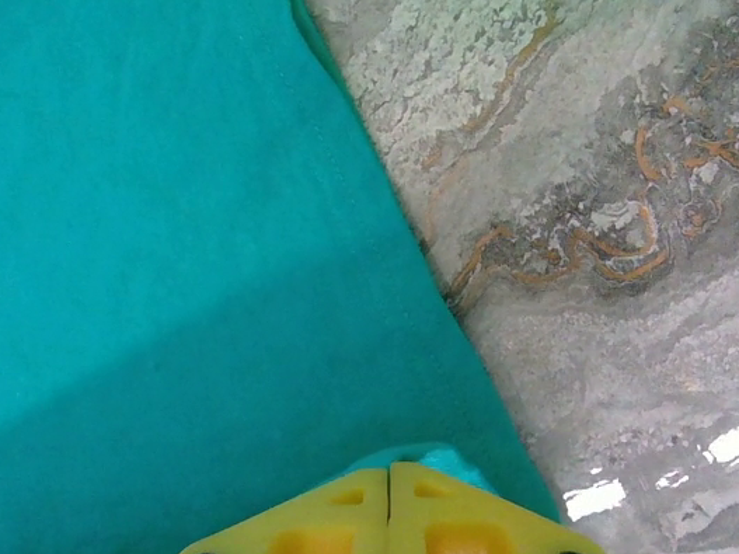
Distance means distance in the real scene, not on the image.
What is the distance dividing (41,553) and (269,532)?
0.684 ft

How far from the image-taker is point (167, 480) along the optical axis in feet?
0.64

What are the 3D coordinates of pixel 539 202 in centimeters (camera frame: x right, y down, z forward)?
(4.5, -1.9, 14.3)

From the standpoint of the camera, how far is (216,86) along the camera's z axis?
0.16 metres

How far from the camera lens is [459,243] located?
0.15 m

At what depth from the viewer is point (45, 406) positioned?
0.21m

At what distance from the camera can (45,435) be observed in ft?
0.69

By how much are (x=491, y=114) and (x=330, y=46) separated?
0.159 ft

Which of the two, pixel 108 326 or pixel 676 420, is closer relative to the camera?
pixel 676 420

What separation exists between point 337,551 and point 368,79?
0.12 m

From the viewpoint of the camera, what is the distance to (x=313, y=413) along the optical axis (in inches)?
6.80

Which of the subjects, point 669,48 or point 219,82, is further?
point 219,82

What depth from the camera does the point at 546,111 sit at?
138 millimetres

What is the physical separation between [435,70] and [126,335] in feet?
0.44

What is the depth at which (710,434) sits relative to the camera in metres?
0.14

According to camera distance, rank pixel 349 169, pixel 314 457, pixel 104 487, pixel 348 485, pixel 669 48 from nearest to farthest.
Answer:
pixel 348 485 < pixel 669 48 < pixel 349 169 < pixel 314 457 < pixel 104 487

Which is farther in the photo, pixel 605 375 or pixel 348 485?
pixel 605 375

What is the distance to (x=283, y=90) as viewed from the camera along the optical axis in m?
0.16

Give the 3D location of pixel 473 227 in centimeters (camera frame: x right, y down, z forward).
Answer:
(2.8, -1.3, 14.9)

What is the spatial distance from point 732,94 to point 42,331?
22.6cm

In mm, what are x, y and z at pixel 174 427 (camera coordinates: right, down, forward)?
(-68, 52, 190)

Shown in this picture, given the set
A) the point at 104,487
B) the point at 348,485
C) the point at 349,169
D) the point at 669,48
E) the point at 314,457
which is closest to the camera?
the point at 348,485

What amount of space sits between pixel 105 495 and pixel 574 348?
177 millimetres
